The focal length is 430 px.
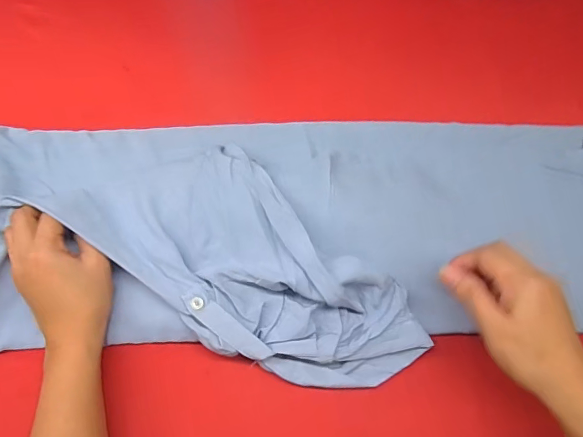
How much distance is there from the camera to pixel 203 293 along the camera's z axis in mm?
352

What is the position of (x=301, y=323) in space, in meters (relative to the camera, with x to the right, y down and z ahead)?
(0.008, 0.091, 0.359)

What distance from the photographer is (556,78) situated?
1.782 feet

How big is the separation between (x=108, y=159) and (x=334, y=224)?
0.23 metres

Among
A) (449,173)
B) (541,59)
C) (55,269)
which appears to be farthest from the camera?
(541,59)

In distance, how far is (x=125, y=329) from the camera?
372 millimetres

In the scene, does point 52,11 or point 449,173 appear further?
point 52,11

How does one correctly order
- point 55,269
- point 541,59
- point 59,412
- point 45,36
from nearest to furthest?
point 59,412, point 55,269, point 45,36, point 541,59

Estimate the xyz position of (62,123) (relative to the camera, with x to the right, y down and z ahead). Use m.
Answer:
(-0.253, -0.102, 0.480)

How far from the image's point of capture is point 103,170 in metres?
0.41

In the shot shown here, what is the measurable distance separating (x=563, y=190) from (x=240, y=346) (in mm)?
349

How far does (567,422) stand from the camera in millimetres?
280

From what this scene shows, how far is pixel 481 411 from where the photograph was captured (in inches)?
14.75

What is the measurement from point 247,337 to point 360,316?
0.10 meters

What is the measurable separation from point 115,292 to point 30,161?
155mm

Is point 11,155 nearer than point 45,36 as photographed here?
Yes

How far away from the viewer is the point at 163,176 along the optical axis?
38.6 cm

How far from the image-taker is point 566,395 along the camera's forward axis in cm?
27.6

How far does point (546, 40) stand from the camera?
55.0cm

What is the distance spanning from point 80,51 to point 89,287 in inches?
11.44

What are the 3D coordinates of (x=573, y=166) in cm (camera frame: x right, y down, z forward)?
(28.2, -5.0, 43.8)

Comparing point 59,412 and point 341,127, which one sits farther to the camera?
point 341,127

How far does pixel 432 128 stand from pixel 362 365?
0.800ft
